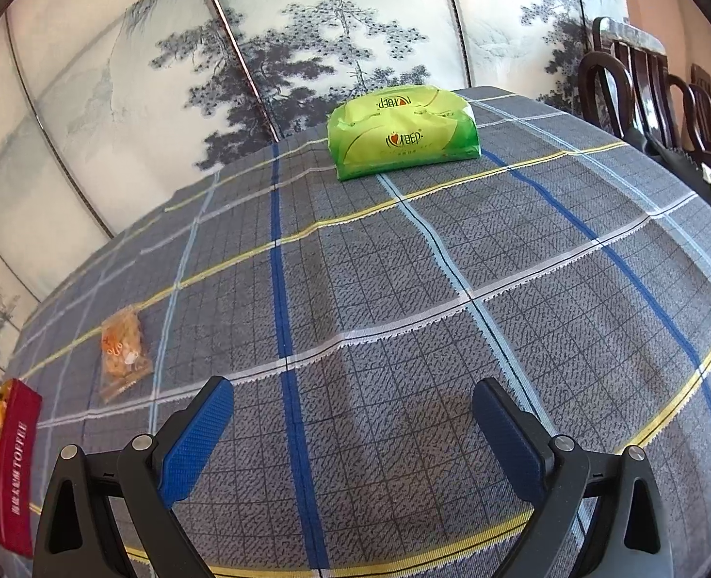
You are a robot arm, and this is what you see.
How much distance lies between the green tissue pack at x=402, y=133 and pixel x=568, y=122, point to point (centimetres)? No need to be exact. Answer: Estimated: 26 centimetres.
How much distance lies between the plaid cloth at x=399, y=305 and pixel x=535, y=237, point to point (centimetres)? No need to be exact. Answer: Estimated: 10 centimetres.
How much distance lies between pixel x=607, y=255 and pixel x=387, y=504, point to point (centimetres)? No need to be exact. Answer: Estimated: 18 centimetres.
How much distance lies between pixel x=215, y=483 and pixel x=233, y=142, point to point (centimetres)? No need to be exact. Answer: Estimated: 61 centimetres.
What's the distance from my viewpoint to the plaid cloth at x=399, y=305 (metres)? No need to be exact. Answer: Maybe 0.16 metres.
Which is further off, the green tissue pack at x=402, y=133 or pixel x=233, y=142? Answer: Pixel x=233, y=142, I'd say.
